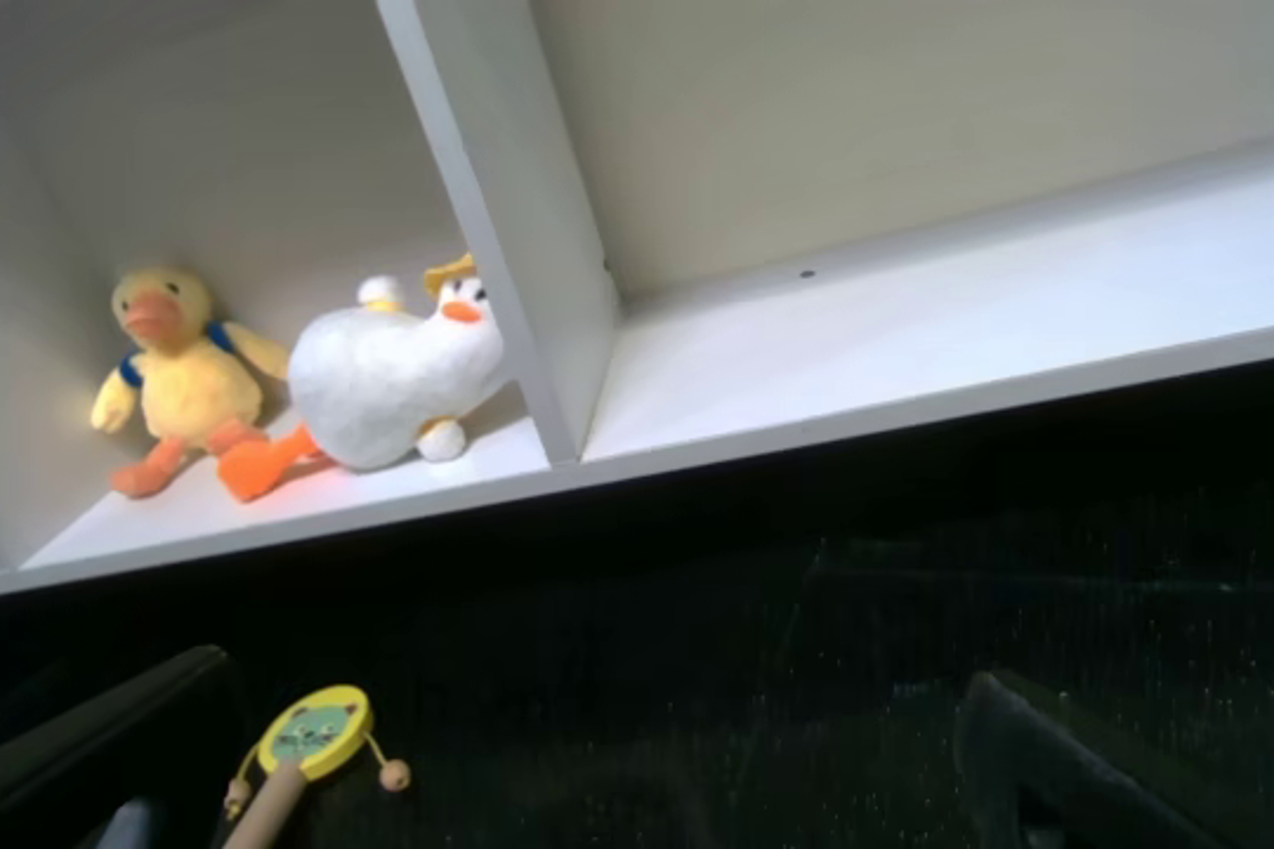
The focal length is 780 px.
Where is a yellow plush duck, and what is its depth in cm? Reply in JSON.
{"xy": [201, 392], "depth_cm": 44.5}
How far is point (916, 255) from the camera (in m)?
0.416
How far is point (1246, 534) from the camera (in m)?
0.298
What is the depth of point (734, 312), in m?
0.420
